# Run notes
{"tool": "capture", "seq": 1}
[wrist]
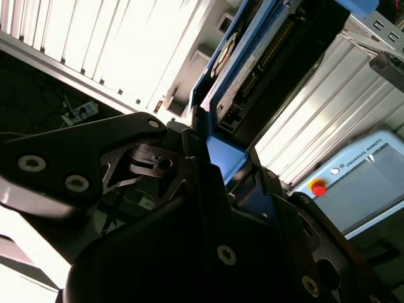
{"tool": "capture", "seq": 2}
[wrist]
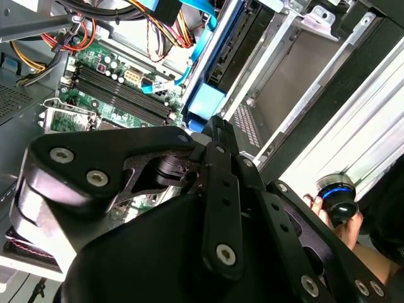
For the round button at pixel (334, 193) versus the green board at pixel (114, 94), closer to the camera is the green board.
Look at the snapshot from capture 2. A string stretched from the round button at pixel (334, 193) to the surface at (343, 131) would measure 102 millimeters.
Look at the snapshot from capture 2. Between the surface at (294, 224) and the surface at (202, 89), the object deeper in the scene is the surface at (202, 89).
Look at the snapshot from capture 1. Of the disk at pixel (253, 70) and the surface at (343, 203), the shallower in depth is the disk at pixel (253, 70).
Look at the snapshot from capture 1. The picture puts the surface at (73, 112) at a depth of 1465 millimeters.
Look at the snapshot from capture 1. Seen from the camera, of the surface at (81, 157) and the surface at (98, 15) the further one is the surface at (98, 15).
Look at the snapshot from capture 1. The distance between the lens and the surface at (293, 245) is 83 millimeters.
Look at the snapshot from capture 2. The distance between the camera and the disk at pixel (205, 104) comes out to 202 millimeters.
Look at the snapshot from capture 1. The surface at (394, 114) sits 485 millimeters from the camera.
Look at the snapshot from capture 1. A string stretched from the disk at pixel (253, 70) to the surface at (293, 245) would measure 81 millimeters.
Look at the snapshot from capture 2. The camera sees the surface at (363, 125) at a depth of 380 millimeters.
